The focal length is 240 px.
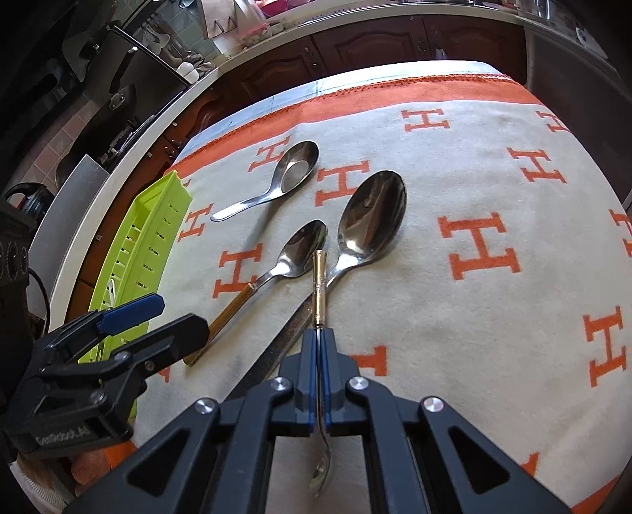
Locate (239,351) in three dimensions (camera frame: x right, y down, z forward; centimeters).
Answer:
(-5.3, 5.4, 15.3)

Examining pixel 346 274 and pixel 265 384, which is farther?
pixel 346 274

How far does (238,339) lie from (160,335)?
0.221 ft

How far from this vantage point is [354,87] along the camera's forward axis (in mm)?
270

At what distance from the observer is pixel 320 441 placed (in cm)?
10.8

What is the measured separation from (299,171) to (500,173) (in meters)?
0.173

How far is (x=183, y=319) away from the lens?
0.104 meters

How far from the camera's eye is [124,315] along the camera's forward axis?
136 mm

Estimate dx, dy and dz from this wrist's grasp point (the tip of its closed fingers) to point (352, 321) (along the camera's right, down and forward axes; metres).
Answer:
(0.019, -0.009, 0.005)

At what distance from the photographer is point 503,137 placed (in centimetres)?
14.6

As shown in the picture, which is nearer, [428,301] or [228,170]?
[428,301]

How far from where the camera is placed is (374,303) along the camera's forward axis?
0.134 m

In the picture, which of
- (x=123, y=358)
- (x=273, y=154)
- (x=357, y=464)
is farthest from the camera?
(x=273, y=154)

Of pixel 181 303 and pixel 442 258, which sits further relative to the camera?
pixel 181 303

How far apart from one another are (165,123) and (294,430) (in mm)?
691

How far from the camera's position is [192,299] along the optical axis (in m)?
0.194

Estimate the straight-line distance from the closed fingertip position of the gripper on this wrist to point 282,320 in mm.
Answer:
32

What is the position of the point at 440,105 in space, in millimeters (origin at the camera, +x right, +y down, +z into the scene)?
(136, -183, 192)

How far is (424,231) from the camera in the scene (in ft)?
0.461

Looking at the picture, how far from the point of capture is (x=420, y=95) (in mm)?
212

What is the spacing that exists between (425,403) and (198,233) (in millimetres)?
250

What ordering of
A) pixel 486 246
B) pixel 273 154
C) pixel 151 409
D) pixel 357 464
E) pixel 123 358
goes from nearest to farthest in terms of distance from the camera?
pixel 123 358, pixel 357 464, pixel 486 246, pixel 151 409, pixel 273 154

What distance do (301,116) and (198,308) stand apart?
0.259 metres

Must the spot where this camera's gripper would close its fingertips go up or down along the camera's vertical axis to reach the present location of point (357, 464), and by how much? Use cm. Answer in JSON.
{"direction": "down", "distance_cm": 6.3}

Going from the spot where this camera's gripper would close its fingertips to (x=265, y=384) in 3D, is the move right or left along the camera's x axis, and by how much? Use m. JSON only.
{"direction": "left", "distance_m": 0.019}

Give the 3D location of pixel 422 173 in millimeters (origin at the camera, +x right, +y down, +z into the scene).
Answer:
(81, -75, 160)

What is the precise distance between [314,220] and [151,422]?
232 mm
